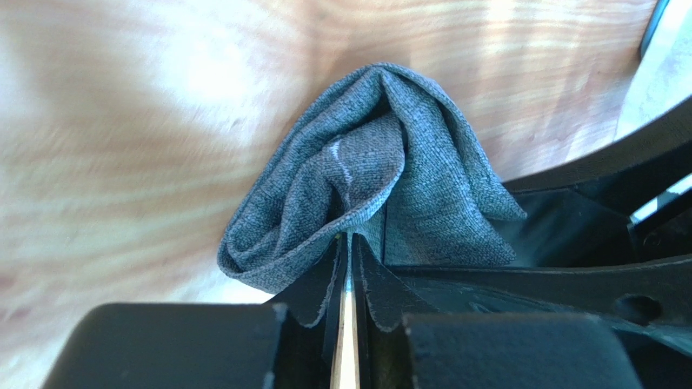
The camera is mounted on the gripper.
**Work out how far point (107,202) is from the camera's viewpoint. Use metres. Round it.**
0.09 metres

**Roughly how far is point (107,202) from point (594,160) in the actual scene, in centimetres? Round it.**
17 centimetres

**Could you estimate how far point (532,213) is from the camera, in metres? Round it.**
0.14 metres

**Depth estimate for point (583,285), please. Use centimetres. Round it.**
10 centimetres

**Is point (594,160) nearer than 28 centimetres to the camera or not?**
Yes

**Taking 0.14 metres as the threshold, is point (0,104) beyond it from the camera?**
No

